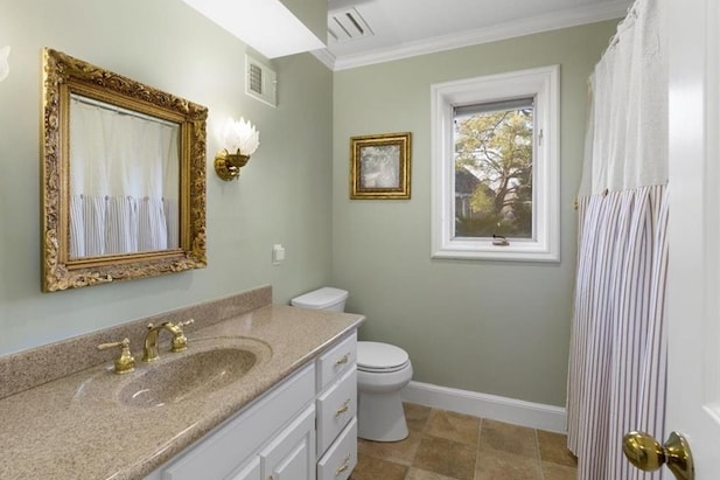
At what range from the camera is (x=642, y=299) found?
113 centimetres

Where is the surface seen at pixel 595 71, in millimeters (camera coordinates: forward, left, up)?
(1822, -1198, 855)

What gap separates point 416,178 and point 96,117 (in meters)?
1.78

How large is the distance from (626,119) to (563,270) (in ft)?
3.21

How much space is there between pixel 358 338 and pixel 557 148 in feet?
5.86

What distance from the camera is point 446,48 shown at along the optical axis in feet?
7.58

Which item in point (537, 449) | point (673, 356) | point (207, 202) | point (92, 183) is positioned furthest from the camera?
point (537, 449)

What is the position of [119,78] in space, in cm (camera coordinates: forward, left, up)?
(115, 79, 53)

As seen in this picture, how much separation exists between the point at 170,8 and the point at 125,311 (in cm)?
115

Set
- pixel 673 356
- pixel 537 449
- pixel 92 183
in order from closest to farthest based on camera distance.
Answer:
1. pixel 673 356
2. pixel 92 183
3. pixel 537 449

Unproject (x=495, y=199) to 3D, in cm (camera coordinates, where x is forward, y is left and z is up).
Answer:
(241, -91, 28)

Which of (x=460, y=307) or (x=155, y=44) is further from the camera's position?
(x=460, y=307)

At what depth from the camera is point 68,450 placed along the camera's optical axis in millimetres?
697

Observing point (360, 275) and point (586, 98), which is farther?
point (360, 275)

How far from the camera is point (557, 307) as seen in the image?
2.13 m

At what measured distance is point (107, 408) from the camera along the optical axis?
0.86 m

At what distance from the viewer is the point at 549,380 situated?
217cm

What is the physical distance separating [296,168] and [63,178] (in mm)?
1267

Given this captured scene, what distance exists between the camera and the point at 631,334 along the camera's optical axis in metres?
1.16

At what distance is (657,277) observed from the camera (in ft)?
3.40

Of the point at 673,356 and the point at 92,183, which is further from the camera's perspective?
the point at 92,183

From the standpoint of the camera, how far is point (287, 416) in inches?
45.6

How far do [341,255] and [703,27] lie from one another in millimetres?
2252
